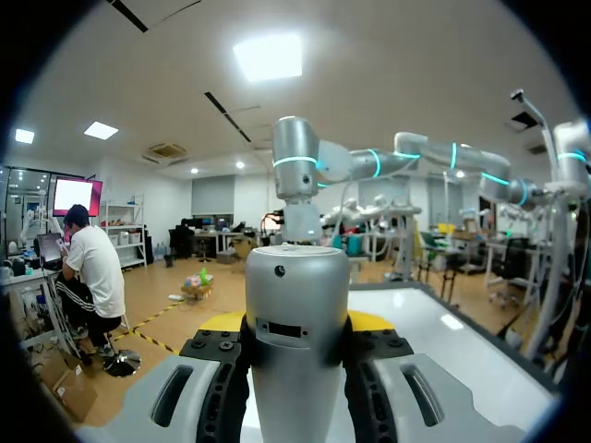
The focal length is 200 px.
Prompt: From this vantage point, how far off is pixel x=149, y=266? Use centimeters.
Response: 357 centimeters

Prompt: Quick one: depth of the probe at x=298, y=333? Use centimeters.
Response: 7 centimeters

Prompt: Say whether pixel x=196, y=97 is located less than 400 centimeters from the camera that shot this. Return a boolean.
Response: true

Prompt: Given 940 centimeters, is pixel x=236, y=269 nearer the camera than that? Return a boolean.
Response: true

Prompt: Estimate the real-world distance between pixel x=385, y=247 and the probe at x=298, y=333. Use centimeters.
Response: 457 centimeters

